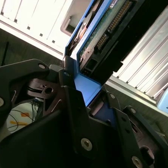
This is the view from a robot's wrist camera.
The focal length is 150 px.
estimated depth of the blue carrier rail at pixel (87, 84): 13.0 cm.
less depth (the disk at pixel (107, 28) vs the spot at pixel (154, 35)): The disk at pixel (107, 28).
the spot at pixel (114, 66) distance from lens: 12.7 cm.
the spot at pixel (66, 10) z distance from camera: 39.4 cm.
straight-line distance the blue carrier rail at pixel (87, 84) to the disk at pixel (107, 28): 4.7 cm.
